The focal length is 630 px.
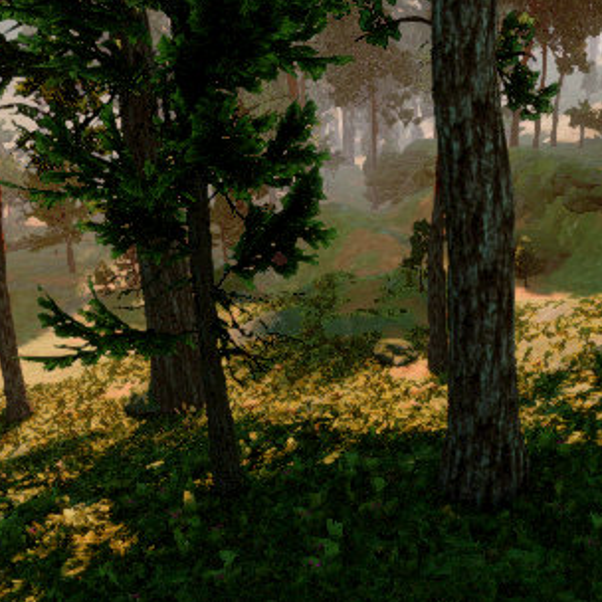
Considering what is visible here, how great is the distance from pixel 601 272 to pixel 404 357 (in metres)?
23.7

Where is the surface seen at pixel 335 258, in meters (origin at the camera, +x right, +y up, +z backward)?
(3.23, 3.69, -52.72)

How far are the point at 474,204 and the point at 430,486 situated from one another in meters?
4.47

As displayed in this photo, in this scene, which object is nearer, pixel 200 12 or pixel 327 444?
pixel 200 12

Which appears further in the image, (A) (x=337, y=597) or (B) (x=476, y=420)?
(B) (x=476, y=420)

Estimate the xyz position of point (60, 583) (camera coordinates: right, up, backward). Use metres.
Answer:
(-3.13, -3.76, -9.55)

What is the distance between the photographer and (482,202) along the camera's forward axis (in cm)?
768

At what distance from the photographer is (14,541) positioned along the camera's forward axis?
11023 mm

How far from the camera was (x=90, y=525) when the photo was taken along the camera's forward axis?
1163cm

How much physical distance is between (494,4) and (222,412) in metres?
7.49

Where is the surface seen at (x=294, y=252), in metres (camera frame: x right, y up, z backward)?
(-0.04, 0.86, -10.88)

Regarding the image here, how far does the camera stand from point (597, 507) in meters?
8.04

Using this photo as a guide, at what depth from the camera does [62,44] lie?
9717 mm

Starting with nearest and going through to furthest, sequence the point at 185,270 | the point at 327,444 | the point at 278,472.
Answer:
the point at 278,472
the point at 327,444
the point at 185,270

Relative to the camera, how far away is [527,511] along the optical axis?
8434 millimetres

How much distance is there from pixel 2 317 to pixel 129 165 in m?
23.0

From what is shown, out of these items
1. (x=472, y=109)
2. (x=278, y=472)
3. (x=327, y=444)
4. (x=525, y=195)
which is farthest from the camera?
(x=525, y=195)

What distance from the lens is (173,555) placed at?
9.87 m

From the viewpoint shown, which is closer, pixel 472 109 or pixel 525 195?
pixel 472 109

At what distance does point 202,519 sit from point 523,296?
33.3 meters

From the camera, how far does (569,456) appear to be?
31.0 ft

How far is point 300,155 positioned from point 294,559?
6.18 metres

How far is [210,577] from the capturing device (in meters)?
8.61
